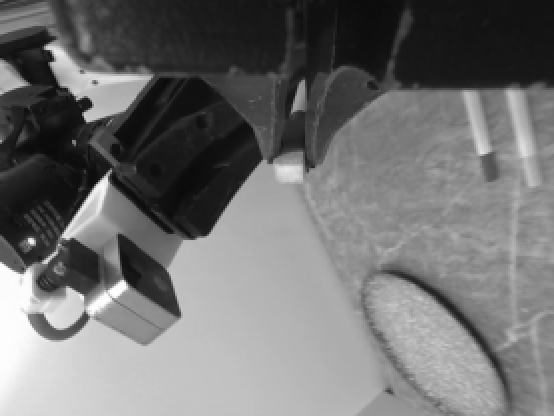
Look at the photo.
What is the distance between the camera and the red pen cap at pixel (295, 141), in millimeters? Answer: 117 mm
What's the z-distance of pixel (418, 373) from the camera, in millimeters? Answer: 673 mm
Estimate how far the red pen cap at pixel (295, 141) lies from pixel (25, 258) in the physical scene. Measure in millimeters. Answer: 180 mm
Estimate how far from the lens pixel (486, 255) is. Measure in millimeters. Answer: 431 mm
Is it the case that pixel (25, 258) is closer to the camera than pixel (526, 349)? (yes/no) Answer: yes
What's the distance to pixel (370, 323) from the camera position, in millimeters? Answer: 721 mm
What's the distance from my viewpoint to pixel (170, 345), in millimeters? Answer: 705 mm
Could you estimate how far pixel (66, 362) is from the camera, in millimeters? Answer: 638 mm
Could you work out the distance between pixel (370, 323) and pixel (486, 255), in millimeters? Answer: 339 mm
